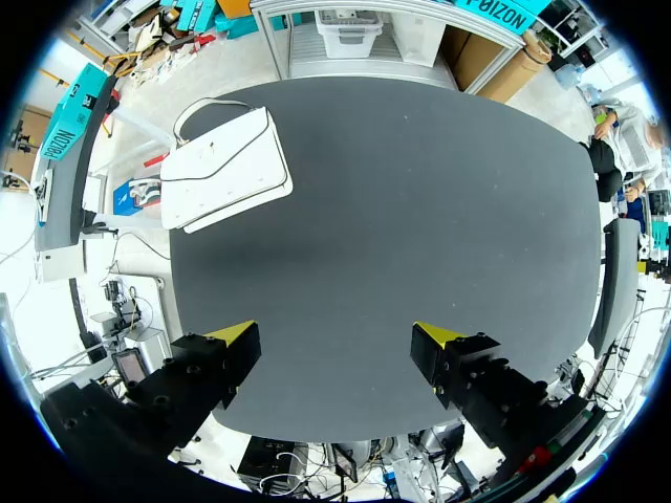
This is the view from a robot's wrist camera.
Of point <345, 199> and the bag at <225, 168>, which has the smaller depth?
bag at <225, 168>

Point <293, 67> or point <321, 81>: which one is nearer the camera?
point <321, 81>

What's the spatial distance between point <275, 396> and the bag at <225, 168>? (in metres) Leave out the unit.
0.380

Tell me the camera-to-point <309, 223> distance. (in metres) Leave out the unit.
0.313

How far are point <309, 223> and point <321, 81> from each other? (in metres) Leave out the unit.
0.255

